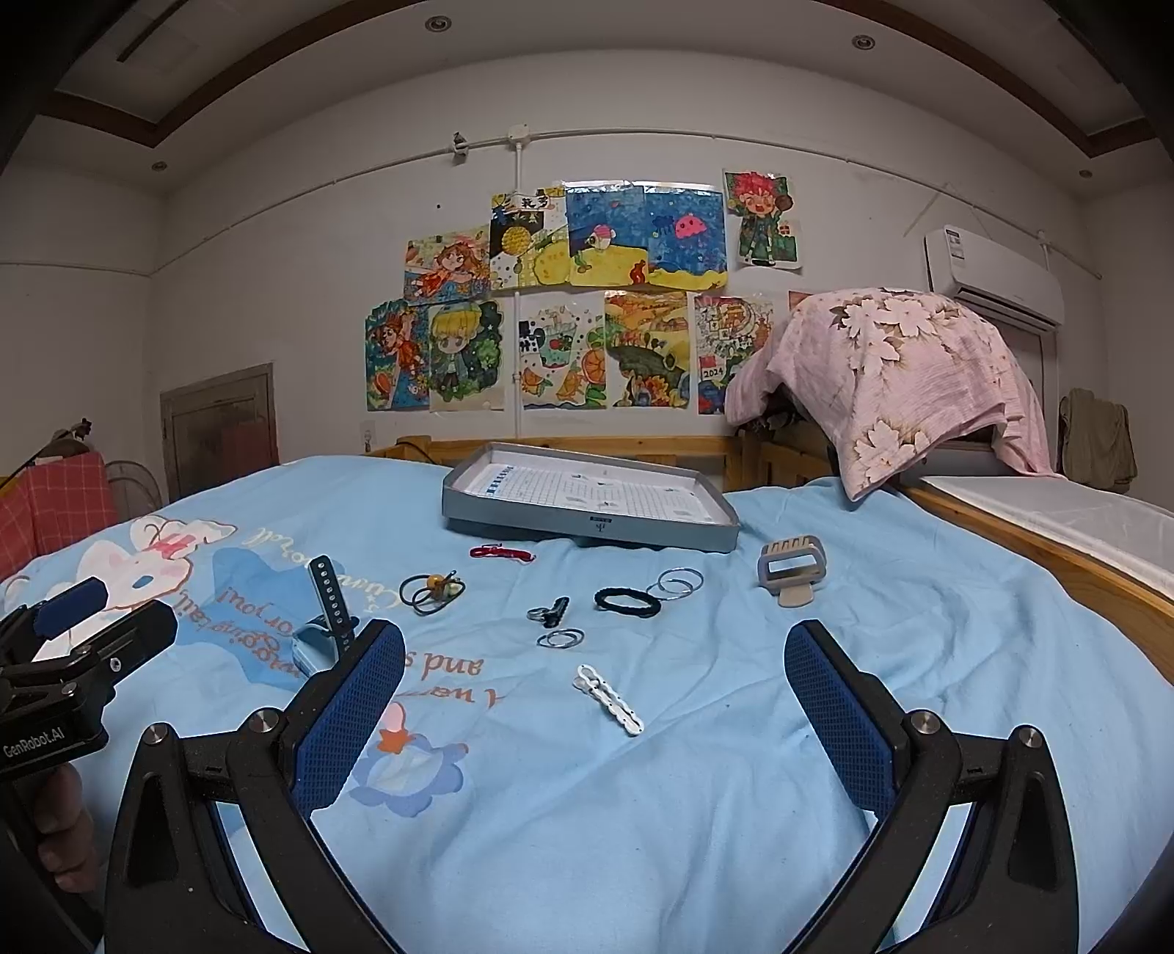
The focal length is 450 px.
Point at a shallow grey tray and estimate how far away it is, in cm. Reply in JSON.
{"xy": [637, 481], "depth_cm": 68.2}
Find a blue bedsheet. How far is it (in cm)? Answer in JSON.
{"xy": [499, 816], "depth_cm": 15.9}
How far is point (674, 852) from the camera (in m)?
0.14
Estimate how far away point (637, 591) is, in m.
0.42
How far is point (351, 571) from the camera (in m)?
0.41
